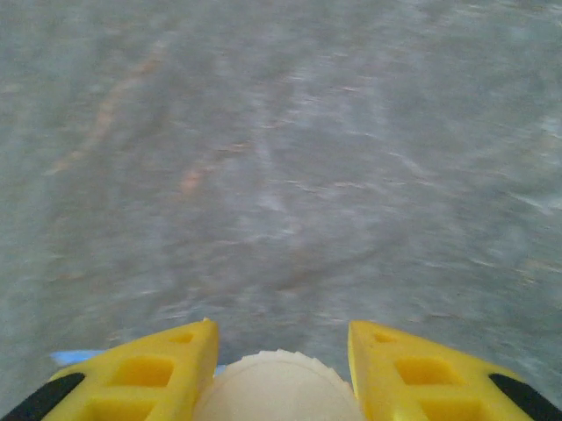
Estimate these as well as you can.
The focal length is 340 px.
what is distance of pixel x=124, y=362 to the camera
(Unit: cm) 6.8 centimeters.
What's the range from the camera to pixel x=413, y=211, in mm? 161 millimeters.
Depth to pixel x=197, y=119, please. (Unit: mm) 229 millimeters.
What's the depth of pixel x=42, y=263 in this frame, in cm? 32.9 centimeters.
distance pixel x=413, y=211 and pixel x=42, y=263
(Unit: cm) 34.3 centimeters.
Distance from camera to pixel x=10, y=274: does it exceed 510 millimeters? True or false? False.
